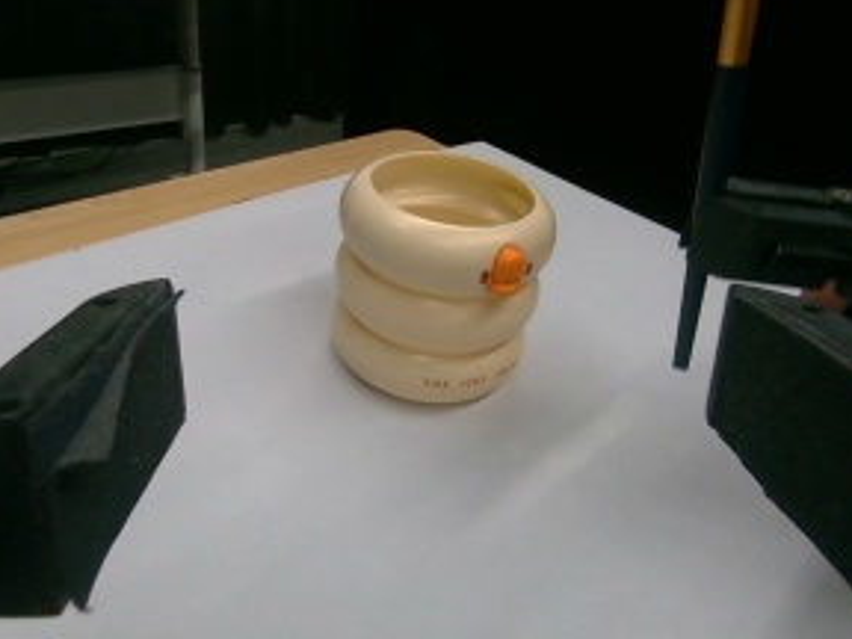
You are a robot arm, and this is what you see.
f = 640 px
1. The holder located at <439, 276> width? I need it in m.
The holder located at <439, 276>: about 0.093 m.
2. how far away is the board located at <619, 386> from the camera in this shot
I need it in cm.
34.9 cm.
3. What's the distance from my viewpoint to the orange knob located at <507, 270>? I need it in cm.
26.4 cm.
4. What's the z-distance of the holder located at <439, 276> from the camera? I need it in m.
I'd estimate 0.266 m.
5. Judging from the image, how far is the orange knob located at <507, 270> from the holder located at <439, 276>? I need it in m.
0.028 m
